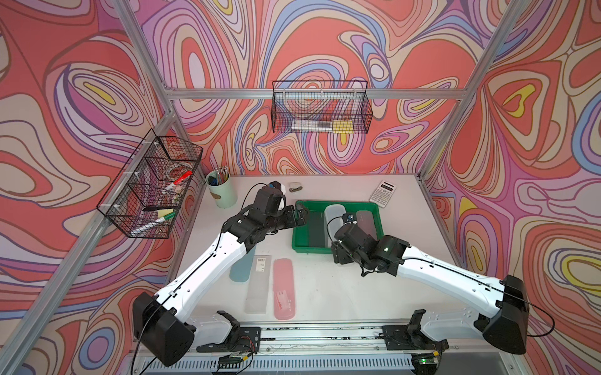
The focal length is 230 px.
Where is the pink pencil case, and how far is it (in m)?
(284, 269), 0.906 m
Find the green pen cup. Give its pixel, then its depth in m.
(220, 186), 0.985 m
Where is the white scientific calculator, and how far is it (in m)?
(381, 197), 1.119 m
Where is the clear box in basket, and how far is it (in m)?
(306, 125), 0.833 m
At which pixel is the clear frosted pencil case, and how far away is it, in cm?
(257, 295), 84.3 cm
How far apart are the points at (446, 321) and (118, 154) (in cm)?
102.3
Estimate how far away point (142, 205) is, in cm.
75.4
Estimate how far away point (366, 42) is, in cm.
80.5
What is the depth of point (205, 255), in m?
0.472
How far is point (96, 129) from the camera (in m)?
0.625
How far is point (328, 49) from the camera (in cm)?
82.6
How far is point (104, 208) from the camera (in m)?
0.631
